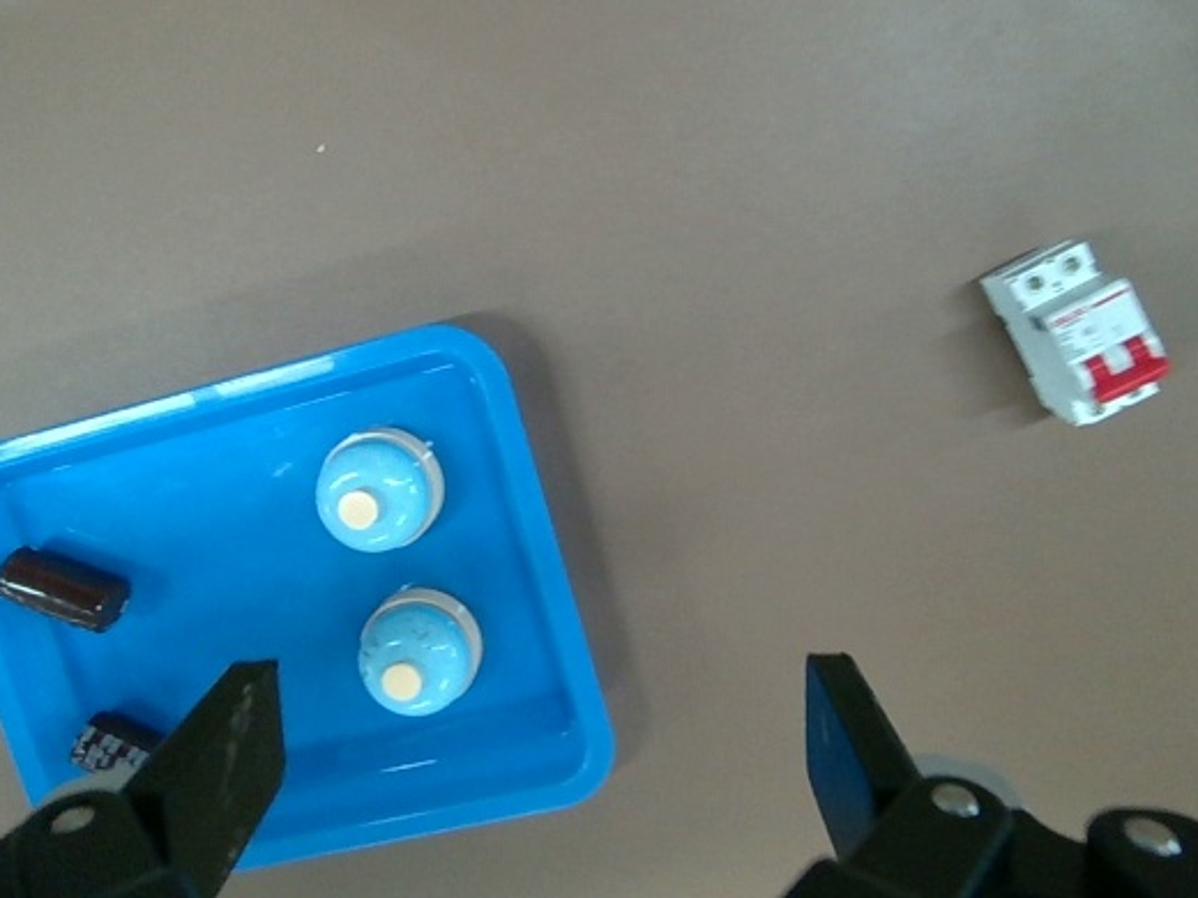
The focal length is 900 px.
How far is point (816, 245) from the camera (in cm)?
44.3
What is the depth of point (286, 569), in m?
0.491
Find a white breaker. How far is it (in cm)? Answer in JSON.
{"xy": [1090, 346], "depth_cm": 37.5}
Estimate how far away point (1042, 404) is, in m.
0.443
